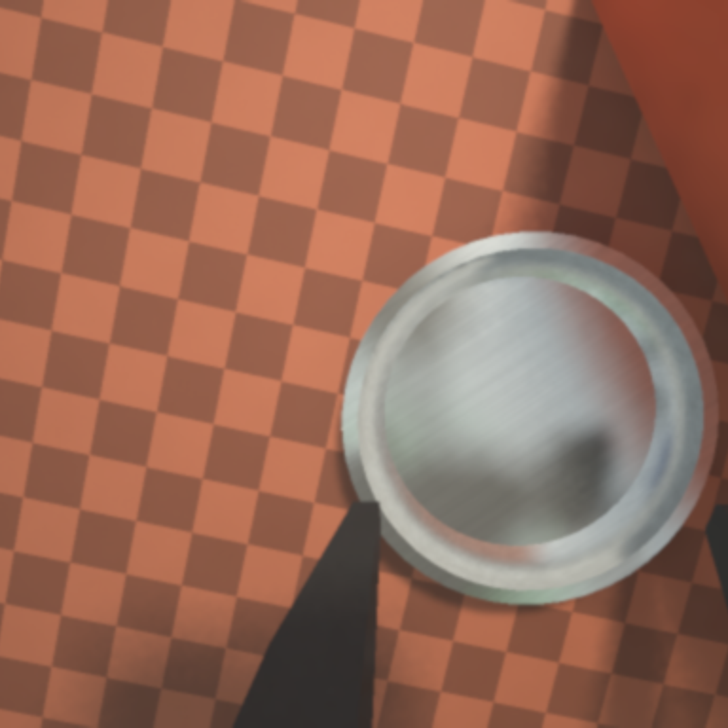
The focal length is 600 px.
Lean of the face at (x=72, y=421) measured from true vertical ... 90°
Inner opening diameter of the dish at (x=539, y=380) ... 7.5 cm
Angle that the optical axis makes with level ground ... 84°
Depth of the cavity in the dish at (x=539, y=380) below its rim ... 1.1 cm
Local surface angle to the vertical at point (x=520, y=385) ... 90°
